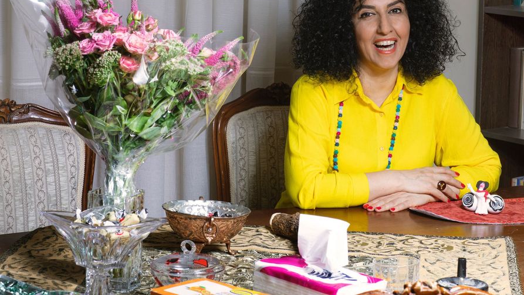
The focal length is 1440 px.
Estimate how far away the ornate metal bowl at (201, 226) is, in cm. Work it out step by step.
Endpoints: (162, 206), (246, 220)
Actual span: about 15.2 cm
Apparent span = sqrt((246 - 162)^2 + (220 - 206)^2) = 85 px
Distance = focal length * actual span / apparent span = 1440 * 15.2 / 85 = 257.5 cm
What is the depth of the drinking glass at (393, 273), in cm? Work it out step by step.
Endpoints: (372, 273), (419, 273)
Actual span: about 8.0 cm
Apparent span = 419 - 372 = 47 px
Distance = focal length * actual span / apparent span = 1440 * 8.0 / 47 = 245.1 cm
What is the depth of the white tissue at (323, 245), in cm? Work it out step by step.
Endpoints: (323, 216), (323, 268)
Actual span: about 9.0 cm
Apparent span = 268 - 216 = 52 px
Distance = focal length * actual span / apparent span = 1440 * 9.0 / 52 = 249.2 cm
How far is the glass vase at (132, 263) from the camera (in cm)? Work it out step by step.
Endpoints: (127, 196), (127, 293)
Actual span: about 16.6 cm
Apparent span = 293 - 196 = 97 px
Distance = focal length * actual span / apparent span = 1440 * 16.6 / 97 = 246.4 cm
